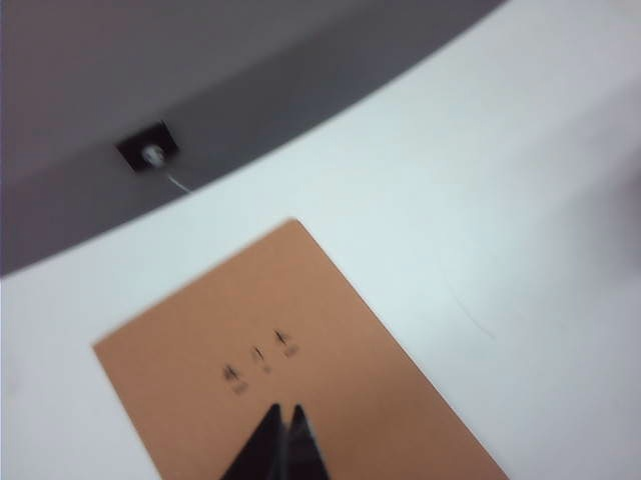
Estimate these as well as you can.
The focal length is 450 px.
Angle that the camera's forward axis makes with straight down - 25°
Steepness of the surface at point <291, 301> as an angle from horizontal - 1°
